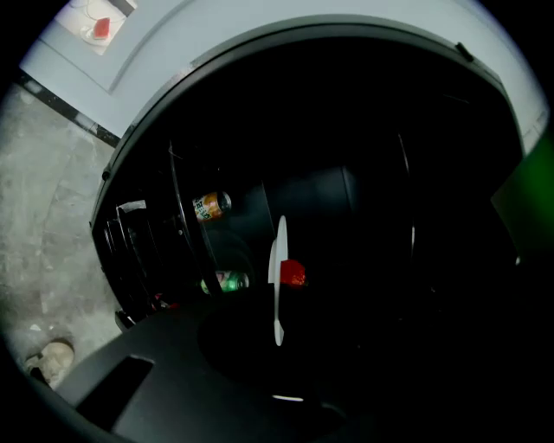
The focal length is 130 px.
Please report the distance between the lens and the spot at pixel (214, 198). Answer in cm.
Around 26.9 centimeters.

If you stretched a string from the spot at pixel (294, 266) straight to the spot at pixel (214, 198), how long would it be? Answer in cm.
The distance is about 23.0 centimeters.

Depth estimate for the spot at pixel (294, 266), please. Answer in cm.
Somewhere near 13.1 centimeters.

